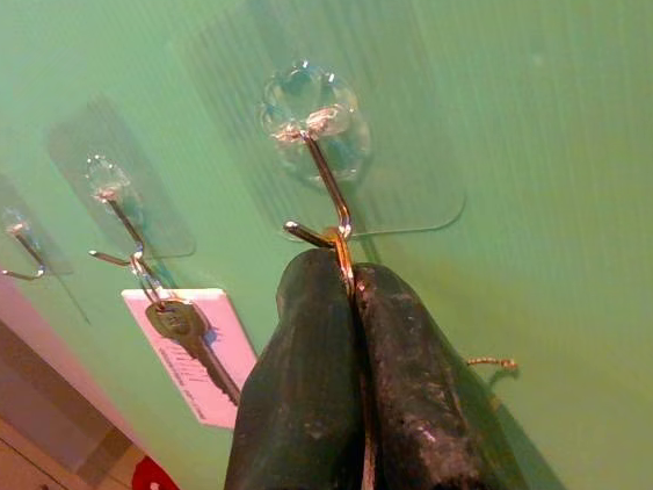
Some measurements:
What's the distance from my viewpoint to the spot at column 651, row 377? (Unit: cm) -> It's roughly 9.6 cm from the lens.
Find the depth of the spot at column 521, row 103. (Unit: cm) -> 7.9 cm, roughly.
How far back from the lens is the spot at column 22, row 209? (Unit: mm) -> The spot at column 22, row 209 sits about 190 mm away.
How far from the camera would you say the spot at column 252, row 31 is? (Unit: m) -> The spot at column 252, row 31 sits about 0.094 m away.
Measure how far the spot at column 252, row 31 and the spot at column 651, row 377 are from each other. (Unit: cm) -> Close to 10.7 cm.
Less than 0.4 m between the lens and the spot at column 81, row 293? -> yes
